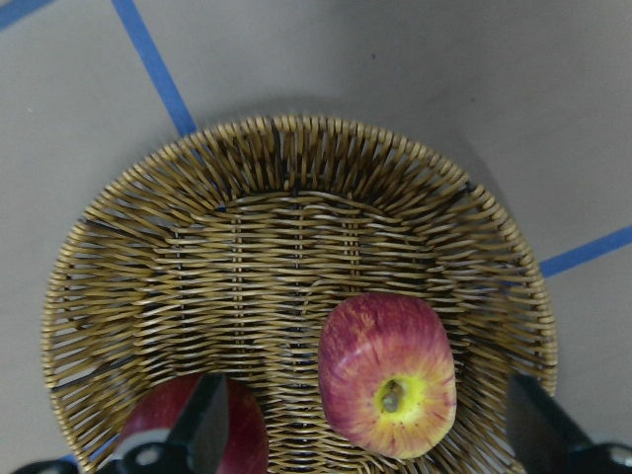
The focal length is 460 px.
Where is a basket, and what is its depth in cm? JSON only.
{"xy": [211, 261], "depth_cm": 24.8}
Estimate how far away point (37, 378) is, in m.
0.278
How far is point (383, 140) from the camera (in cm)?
19.6
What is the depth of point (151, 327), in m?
0.257
